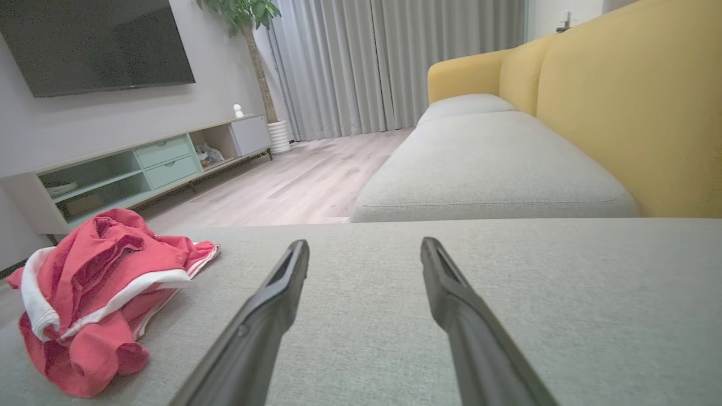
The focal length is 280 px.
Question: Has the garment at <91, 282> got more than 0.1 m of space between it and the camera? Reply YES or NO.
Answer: YES

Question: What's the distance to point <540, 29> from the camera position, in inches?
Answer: approximately 85.9 in

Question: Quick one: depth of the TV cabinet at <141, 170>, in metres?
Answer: approximately 1.808 m

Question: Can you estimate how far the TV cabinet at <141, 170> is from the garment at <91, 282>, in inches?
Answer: approximately 77.9 in

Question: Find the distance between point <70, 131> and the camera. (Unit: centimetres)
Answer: approximately 166.8 cm

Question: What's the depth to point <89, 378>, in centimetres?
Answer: approximately 20.8 cm

